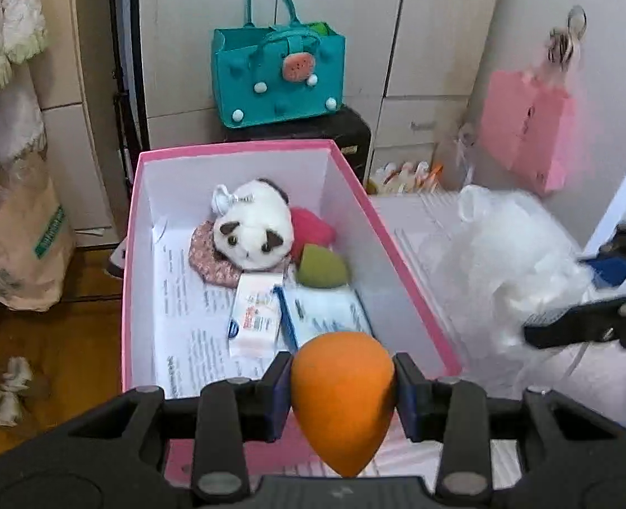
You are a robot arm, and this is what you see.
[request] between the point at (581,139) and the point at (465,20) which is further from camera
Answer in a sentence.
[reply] I think the point at (465,20).
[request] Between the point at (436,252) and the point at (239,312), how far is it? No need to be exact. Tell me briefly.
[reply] Straight line: 25 cm.
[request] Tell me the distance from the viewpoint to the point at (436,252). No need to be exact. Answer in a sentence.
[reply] I'd estimate 49 cm.
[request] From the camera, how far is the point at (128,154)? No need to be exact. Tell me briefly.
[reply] Estimated at 121 cm.
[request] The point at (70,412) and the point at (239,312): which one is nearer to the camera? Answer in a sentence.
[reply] The point at (239,312) is closer.
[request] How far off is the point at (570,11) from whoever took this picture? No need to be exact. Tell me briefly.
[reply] 82 cm or so.
